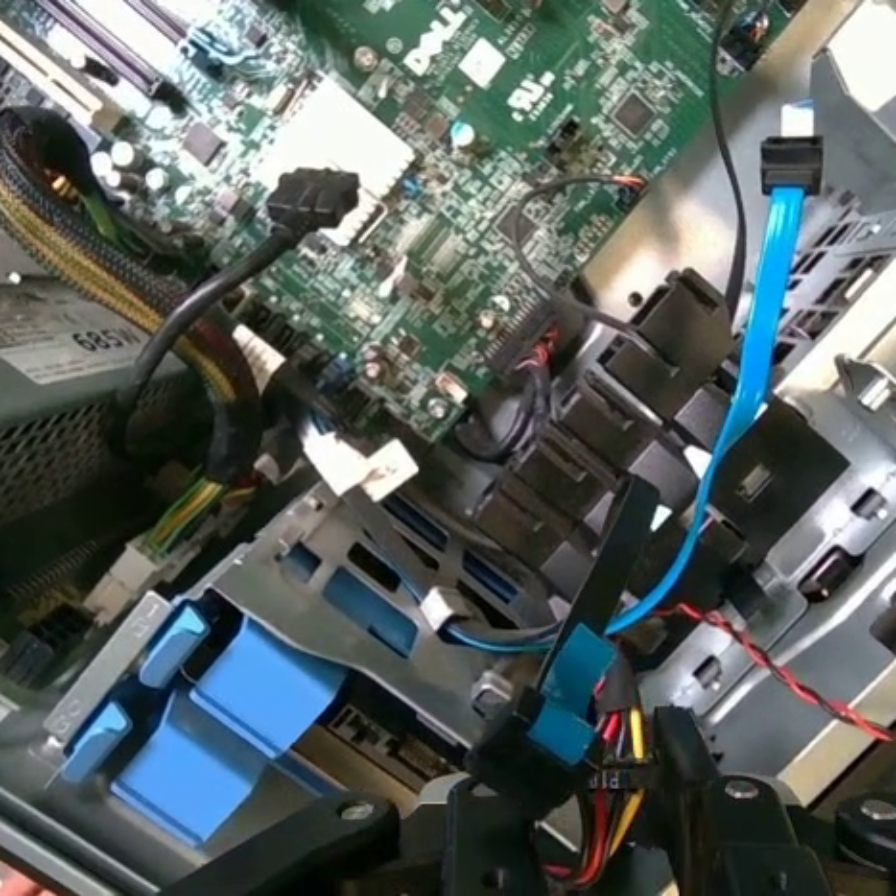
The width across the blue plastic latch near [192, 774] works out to 3 cm.
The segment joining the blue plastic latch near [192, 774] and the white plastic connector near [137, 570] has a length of 7 cm.
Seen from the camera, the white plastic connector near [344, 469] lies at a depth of 24 cm.
